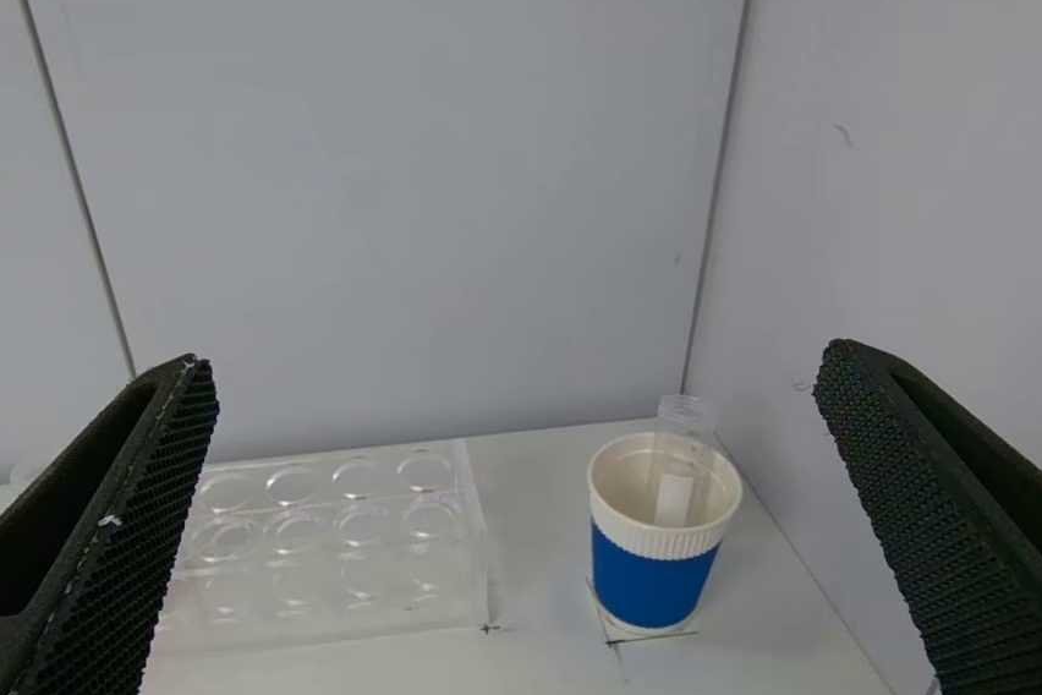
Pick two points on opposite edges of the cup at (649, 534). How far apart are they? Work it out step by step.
True size ≈ 6.3 cm
Opposite edges: (592, 518), (715, 553)
Size in the image = sqrt((715 - 592)^2 + (553 - 518)^2) = 128 px
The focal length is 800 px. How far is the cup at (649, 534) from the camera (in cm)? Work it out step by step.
Distance = focal length * true size / size in the image = 800 * 6.3 / 128 = 39.4 cm
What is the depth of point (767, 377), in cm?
49.5
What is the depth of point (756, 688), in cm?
40.9
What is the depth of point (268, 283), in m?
0.52
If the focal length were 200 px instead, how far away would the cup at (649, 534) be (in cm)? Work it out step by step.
Distance = focal length * true size / size in the image = 200 * 6.3 / 128 = 9.8 cm
